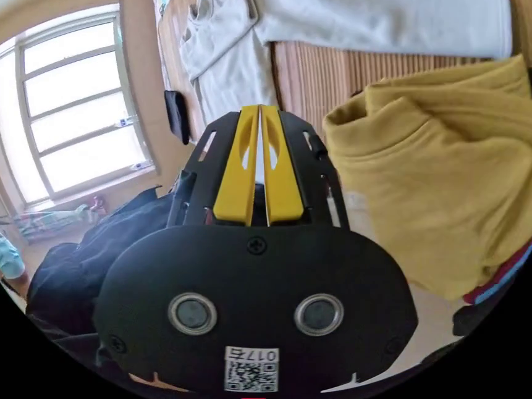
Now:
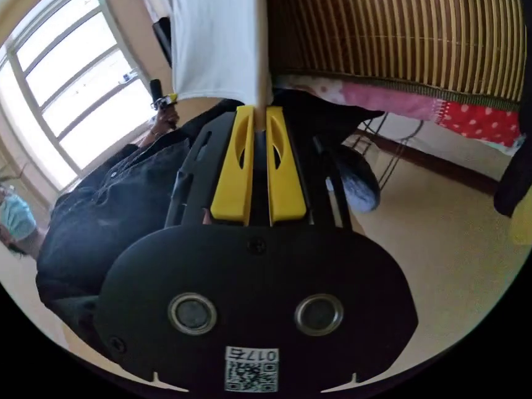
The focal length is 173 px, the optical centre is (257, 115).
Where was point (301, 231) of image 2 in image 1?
on the gripper
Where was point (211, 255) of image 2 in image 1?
on the gripper
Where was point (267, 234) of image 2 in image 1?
on the gripper
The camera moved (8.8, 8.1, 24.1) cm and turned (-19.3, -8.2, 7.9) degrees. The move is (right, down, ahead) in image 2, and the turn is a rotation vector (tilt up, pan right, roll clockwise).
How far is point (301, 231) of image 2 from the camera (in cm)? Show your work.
Match in image 1: it moves with the camera, so can't triangulate
Depth by eye ≈ 4.8 cm
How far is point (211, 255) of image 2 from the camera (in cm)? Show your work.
Match in image 1: it moves with the camera, so can't triangulate
Depth by eye ≈ 4.2 cm
